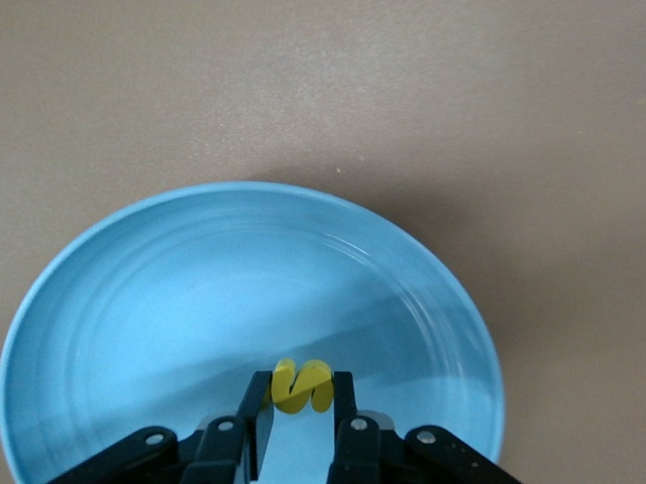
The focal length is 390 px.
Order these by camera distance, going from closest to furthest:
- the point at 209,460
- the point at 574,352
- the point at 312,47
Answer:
the point at 209,460
the point at 312,47
the point at 574,352

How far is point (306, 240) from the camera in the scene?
6.14 inches

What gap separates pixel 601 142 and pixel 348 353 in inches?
5.29

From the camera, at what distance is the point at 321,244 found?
15.6 centimetres

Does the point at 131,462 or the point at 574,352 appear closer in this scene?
the point at 131,462

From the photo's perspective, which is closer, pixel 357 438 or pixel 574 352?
pixel 357 438

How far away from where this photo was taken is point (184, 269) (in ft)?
0.527

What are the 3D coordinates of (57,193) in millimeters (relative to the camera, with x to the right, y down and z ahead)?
(-111, -22, 160)

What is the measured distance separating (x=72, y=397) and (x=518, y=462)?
0.208 m

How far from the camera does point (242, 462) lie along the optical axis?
4.28 inches

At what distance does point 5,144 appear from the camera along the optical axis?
155mm

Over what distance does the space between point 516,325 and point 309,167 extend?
0.114 meters

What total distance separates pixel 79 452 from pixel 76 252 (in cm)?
9.7

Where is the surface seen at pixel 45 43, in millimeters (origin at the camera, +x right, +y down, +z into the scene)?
(-106, -77, 147)

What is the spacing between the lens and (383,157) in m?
0.157

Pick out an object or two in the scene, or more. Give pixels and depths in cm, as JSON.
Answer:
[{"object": "blue plate", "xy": [122, 304], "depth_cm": 16.3}]

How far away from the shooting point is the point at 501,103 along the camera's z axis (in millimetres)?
152

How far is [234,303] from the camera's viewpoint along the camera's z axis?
0.165 meters
